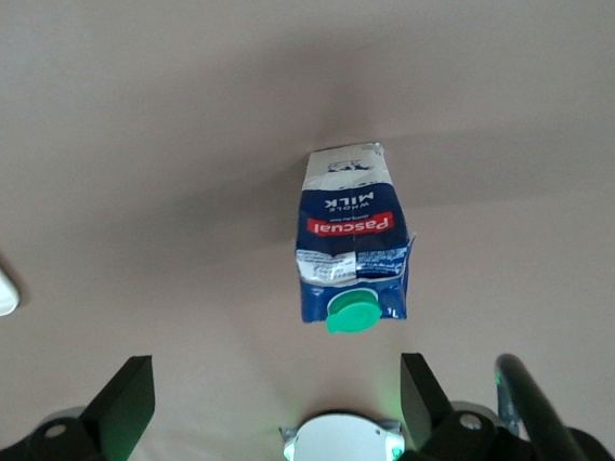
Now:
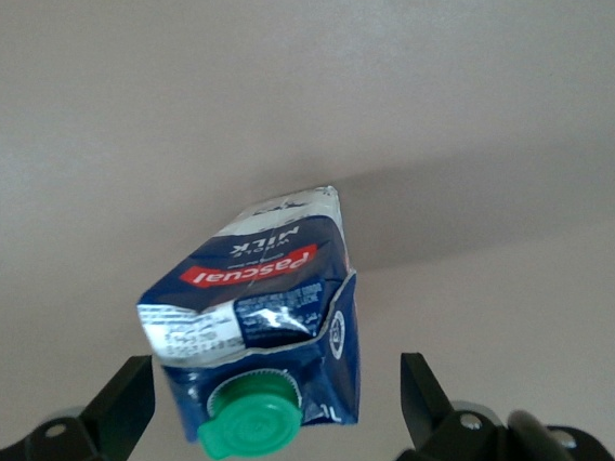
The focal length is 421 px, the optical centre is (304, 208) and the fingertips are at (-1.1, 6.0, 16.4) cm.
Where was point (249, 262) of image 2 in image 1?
[344, 218]
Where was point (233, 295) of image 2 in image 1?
[351, 247]
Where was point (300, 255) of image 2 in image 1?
[381, 219]
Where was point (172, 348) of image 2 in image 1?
[316, 275]
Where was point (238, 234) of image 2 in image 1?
[323, 189]
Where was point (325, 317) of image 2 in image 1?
[403, 264]
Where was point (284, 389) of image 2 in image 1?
[373, 299]
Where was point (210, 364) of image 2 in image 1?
[337, 285]
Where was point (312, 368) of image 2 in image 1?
[390, 289]
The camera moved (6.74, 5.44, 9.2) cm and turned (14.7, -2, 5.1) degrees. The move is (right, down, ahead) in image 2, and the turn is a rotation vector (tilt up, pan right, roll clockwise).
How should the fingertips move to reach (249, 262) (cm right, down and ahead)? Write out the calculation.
Same point in image 1: (344, 218)
Lens distortion: small
Corrected for the turn = (344, 218) rotated by (-14.7, 2, -5.1) degrees = (367, 325)
Disparity in x = 367 - 249 = 118 px
Pixels from centre = 367 - 304 = 63 px
Depth = (focal length * move right - pixels from centre * move ahead) / disparity = (421 * 6.74 - 63 * 9.2) / 118 = (2837.54 - 579.6) / 118 = 2257.94 / 118 = 19.1 cm
Right of the camera = (x - centre x) * depth / focal length = (249 - 304) * 19.1 / 421 = -2.5 cm
Down from the camera = (y - centre y) * depth / focal length = (262 - 208) * 19.1 / 421 = 2.4 cm
Offset = (right, down, depth) - fingertips = (-2.5, 2.4, 19.1) - (-1.1, 6.0, 16.4) = (-1.4, -3.6, 2.7) cm
Between the fingers? no
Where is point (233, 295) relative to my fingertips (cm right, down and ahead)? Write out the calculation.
Same point in image 1: (351, 247)
Lens distortion: small
Corrected for the turn = (351, 247) rotated by (-14.7, 2, -5.1) degrees = (378, 356)
Disparity in x = 378 - 233 = 145 px
Pixels from centre = 378 - 304 = 74 px
Depth = (focal length * move right - pixels from centre * move ahead) / disparity = (421 * 6.74 - 74 * 9.2) / 145 = (2837.54 - 680.8) / 145 = 2156.74 / 145 = 14.9 cm
Right of the camera = (x - centre x) * depth / focal length = (233 - 304) * 14.9 / 421 = -2.5 cm
Down from the camera = (y - centre y) * depth / focal length = (295 - 208) * 14.9 / 421 = 3.1 cm
Offset = (right, down, depth) - fingertips = (-2.5, 3.1, 14.9) - (-1.1, 6.0, 16.4) = (-1.4, -2.9, -1.5) cm
Between the fingers? no
